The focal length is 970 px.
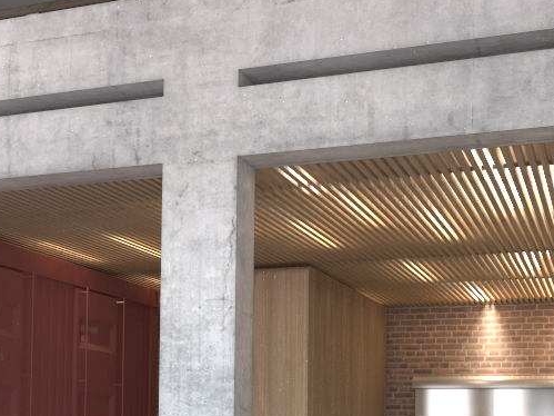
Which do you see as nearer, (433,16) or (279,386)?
(433,16)

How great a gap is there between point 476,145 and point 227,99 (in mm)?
1600

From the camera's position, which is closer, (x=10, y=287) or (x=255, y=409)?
(x=10, y=287)

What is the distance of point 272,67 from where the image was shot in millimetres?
6465

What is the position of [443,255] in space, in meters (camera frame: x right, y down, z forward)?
(1.65, 0.48, 9.81)

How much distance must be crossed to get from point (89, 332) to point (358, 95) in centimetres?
514

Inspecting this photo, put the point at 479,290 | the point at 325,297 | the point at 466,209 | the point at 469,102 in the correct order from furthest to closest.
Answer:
the point at 479,290 > the point at 325,297 > the point at 466,209 > the point at 469,102

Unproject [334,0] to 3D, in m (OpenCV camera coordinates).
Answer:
(0.35, -1.25, 6.37)

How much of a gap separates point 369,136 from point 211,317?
1477mm

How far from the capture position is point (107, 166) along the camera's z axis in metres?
6.67

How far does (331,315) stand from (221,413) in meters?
5.04

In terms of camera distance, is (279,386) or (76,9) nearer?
(76,9)

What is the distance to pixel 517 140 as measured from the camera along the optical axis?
6.05 meters

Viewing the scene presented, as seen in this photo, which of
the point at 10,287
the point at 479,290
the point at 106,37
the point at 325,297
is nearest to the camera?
the point at 106,37

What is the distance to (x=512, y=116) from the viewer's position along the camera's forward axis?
19.2 feet

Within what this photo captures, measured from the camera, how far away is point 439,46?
20.1 ft

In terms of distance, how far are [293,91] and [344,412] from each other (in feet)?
19.4

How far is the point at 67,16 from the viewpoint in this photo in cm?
702

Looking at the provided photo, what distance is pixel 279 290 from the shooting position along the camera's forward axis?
10.2m

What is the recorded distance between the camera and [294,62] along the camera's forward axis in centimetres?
640

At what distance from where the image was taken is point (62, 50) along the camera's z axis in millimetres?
6972

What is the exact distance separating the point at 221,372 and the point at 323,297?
4.70 m

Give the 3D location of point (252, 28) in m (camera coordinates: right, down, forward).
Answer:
(-0.16, -1.12, 6.52)
